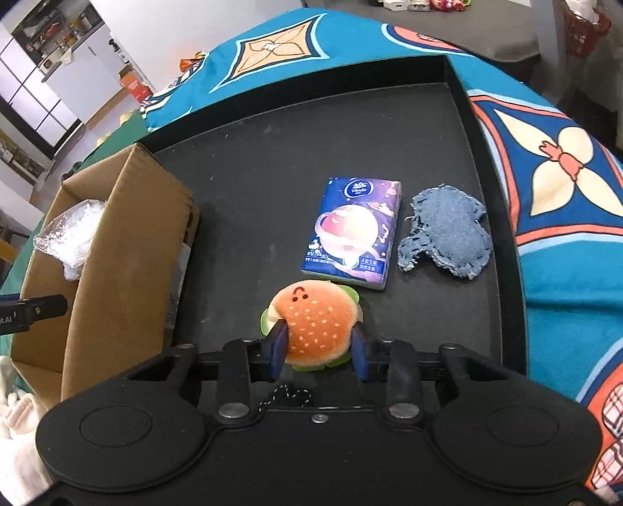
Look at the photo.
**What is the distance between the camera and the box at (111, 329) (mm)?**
roughly 145 mm

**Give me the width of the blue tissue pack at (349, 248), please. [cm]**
roughly 5.1 cm

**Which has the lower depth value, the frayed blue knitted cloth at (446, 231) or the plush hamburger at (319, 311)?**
the plush hamburger

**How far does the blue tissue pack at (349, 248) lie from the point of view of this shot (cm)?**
roughly 17.4 cm

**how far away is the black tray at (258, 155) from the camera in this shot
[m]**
roughly 0.266 m

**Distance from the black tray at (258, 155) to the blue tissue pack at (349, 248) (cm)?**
roughly 15.2 cm

